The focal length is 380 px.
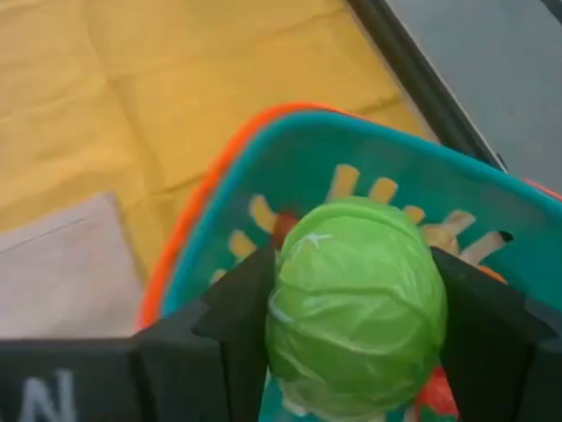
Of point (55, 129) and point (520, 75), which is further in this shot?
point (520, 75)

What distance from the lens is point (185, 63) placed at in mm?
335

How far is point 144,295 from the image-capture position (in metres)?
0.273

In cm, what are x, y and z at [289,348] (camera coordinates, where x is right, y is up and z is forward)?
(0.2, -2.8, 7.7)

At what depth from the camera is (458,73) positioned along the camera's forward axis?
4.258ft

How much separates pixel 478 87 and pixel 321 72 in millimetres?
1197

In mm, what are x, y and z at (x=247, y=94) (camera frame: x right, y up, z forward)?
(-27, 98, 323)

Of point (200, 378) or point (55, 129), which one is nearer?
point (200, 378)

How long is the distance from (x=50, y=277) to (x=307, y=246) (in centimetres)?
26.2

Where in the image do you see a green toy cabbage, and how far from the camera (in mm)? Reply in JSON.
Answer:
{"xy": [357, 310], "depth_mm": 72}

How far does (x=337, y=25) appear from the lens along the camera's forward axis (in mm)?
344

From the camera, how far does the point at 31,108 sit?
32.5 centimetres

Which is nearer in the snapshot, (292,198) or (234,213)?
(234,213)

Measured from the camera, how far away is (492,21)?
53.70 inches

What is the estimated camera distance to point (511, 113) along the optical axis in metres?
1.244

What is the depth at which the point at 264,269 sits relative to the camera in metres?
0.092

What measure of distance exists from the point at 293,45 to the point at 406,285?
1.018 ft

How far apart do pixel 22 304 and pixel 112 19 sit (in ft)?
0.822
